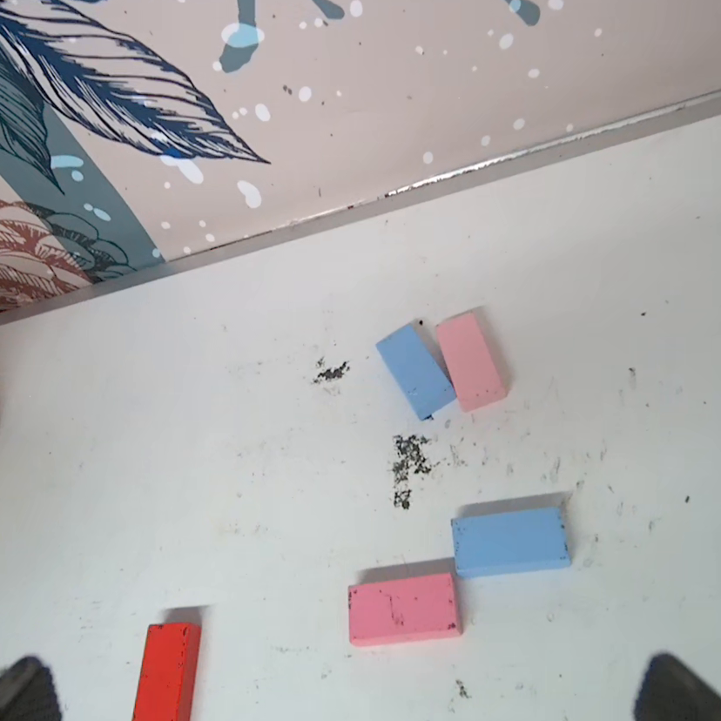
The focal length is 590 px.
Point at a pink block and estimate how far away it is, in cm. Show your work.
Pixel: (405, 609)
Opposite edges: (349, 619), (457, 603)
Span in the image = √((457 − 349)² + (619 − 603)²) = 109 px
Real span ≈ 6.0 cm
Distance from the camera = focal length × real span / span in the image = 590 × 6.0 / 109 = 32.5 cm
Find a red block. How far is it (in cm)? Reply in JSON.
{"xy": [172, 638], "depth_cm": 35.3}
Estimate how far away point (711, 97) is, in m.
0.474
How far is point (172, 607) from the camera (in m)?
0.380
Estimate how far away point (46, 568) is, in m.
0.426
